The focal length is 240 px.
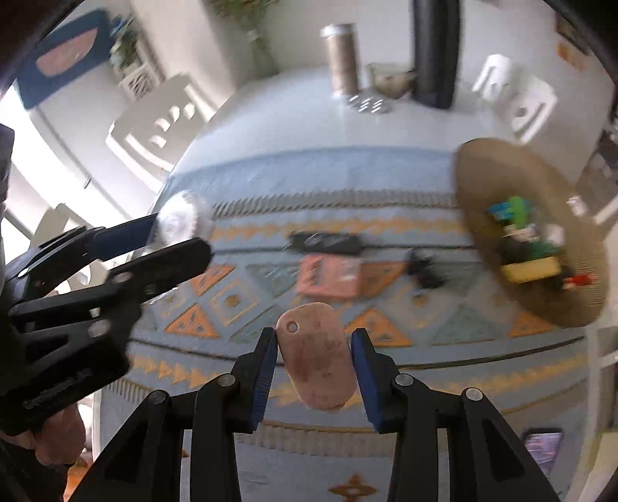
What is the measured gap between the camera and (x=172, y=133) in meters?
0.521

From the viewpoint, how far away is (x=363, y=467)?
15.8 centimetres

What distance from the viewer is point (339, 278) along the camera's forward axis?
22.4 centimetres

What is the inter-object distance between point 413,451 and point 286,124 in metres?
0.511

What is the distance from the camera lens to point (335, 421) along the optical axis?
0.184 meters

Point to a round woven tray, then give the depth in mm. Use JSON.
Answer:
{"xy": [483, 173], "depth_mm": 238}

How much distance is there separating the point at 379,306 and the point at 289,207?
16.9 cm

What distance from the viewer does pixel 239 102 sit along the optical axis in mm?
532

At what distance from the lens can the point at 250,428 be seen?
6.4 cm

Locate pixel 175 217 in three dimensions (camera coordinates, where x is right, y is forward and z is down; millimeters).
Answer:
(-76, 114, -32)

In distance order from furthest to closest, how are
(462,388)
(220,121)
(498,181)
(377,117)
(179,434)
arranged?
(220,121), (377,117), (498,181), (462,388), (179,434)

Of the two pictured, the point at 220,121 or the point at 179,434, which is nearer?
the point at 179,434

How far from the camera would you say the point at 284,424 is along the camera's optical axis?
0.617 ft

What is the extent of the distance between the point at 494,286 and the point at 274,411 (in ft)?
0.868

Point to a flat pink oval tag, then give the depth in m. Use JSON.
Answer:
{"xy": [317, 359], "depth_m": 0.111}

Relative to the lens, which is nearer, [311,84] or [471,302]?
[471,302]

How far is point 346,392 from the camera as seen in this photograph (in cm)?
10.5

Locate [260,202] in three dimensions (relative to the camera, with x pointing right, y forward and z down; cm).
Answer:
(-7.0, 31.2, -9.8)

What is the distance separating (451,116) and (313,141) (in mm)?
328
